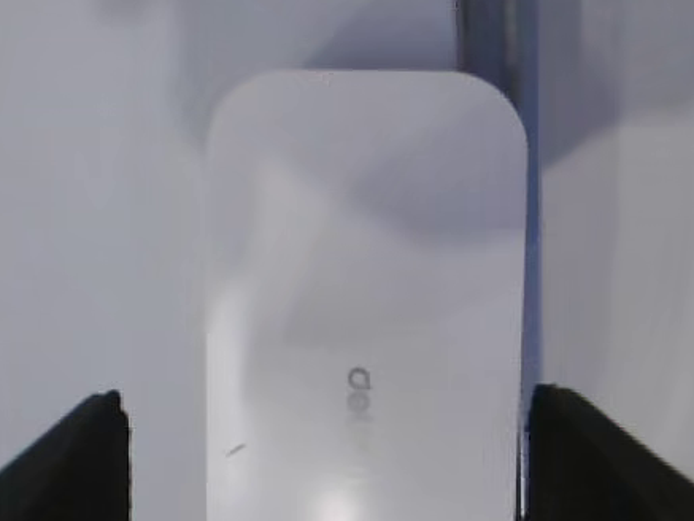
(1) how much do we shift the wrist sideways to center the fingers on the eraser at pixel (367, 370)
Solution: 0.4 inches to the right
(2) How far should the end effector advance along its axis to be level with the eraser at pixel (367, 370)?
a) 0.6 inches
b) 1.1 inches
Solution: b) 1.1 inches
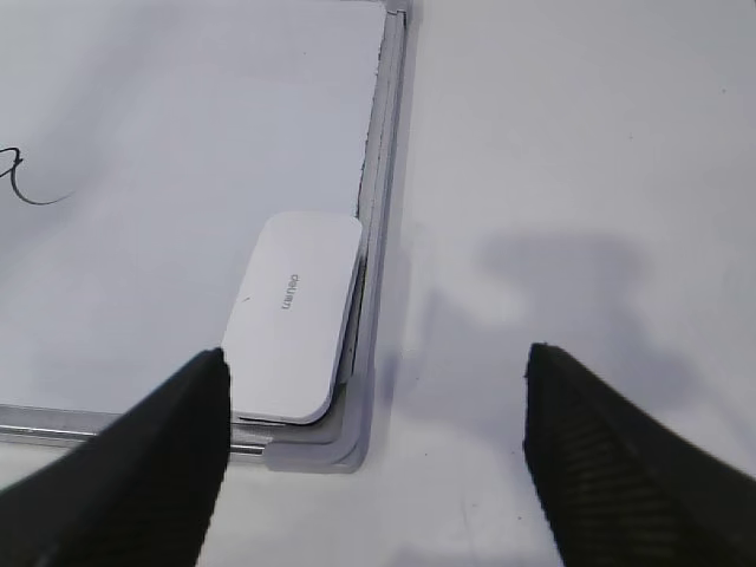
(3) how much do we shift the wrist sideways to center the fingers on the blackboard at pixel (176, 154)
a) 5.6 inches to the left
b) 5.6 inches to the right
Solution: a) 5.6 inches to the left
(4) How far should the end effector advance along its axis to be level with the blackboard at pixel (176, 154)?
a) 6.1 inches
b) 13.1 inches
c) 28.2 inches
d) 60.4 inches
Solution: b) 13.1 inches
